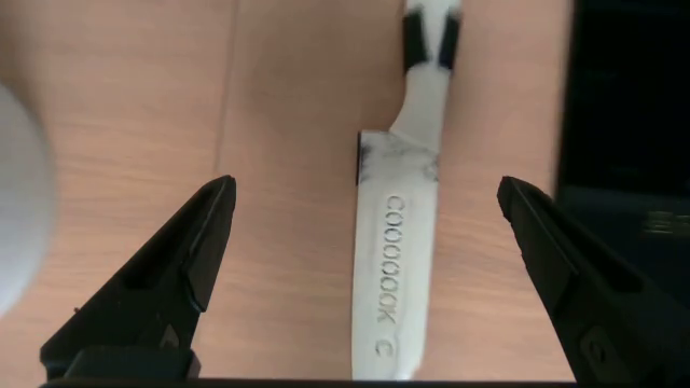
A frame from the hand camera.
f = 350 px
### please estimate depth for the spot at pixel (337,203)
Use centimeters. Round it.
About 23 cm

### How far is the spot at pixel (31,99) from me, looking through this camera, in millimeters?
About 225 mm

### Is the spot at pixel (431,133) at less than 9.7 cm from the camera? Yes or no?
No

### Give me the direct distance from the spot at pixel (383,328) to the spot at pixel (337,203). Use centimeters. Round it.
About 8 cm

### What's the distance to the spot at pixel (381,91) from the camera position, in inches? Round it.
About 9 in

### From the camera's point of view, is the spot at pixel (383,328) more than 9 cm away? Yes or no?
Yes

